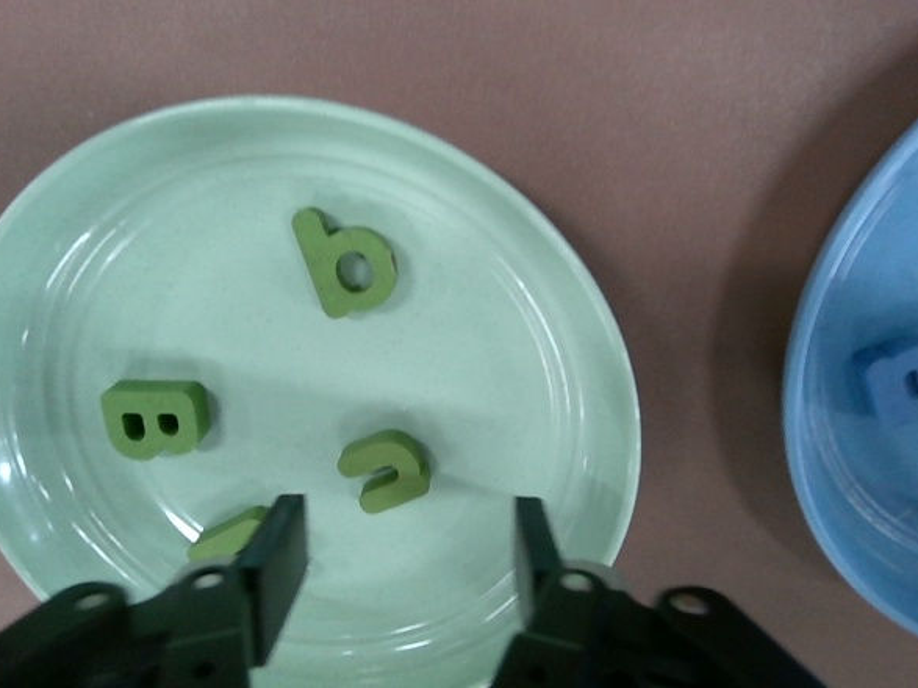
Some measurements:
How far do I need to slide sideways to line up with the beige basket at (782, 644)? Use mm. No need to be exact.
I'd need a view that shows the beige basket, and this one doesn't.
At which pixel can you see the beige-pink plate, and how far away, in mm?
The camera can't see the beige-pink plate from here.
Point to the green plate, then give the depth in mm.
(36, 249), 164 millimetres
